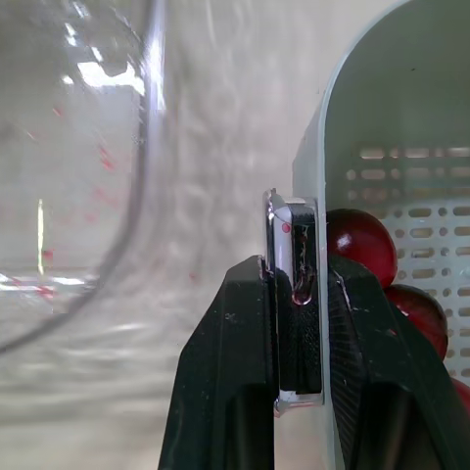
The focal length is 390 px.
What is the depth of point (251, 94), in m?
0.151
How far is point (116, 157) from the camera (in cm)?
14.5
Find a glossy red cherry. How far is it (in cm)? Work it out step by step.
Position in the image: (423, 310)
Endpoints: (399, 285), (447, 339)
Span in the image = √((447 − 399)² + (339 − 285)²) = 72 px
Physical span ≈ 2.3 cm
Depth = focal length × physical span / span in the image = 390 × 2.3 / 72 = 12.5 cm
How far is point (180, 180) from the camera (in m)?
0.144
